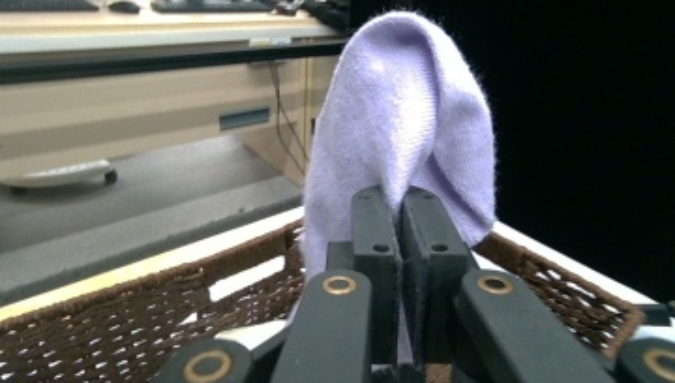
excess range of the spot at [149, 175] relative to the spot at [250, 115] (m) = 0.32
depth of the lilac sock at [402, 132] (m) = 0.11
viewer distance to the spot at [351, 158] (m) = 0.13
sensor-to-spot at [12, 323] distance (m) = 0.26
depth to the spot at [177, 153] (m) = 2.22
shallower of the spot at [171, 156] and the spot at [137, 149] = spot at [137, 149]
